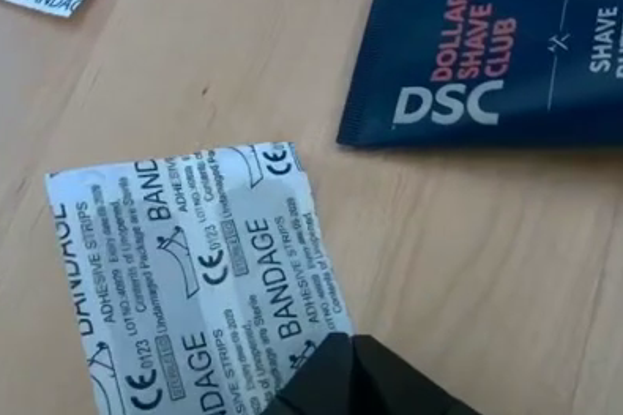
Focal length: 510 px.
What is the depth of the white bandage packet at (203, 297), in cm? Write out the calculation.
True size ≈ 5.9 cm
Opposite edges: (79, 326), (331, 268)
Size in the image = √((331 - 79)² + (326 - 268)²) = 259 px
Distance = focal length × true size / size in the image = 510 × 5.9 / 259 = 11.6 cm
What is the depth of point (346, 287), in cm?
11.6
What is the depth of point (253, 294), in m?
0.12
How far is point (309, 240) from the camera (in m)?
0.12
